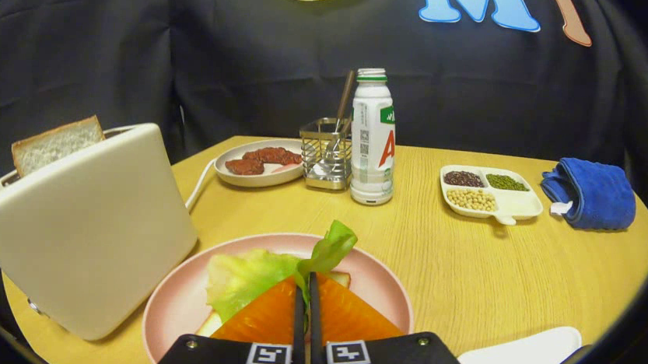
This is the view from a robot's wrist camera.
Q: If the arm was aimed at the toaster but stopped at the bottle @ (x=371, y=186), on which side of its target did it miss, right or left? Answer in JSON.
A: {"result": "right"}
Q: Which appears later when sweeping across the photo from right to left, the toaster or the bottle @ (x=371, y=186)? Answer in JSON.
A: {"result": "the toaster"}
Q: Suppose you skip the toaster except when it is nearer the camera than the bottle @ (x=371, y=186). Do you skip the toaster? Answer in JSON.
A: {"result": "no"}
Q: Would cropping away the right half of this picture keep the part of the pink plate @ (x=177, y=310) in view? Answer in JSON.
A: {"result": "yes"}
